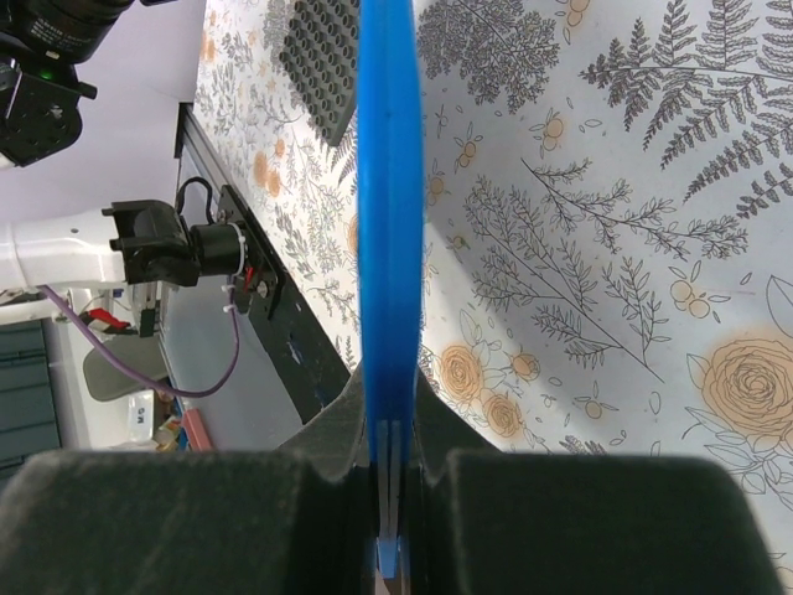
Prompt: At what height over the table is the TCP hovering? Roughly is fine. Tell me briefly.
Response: To bring its tips level with the table, the hand must descend 14 cm.

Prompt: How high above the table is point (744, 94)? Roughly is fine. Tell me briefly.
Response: Point (744, 94) is 0 cm above the table.

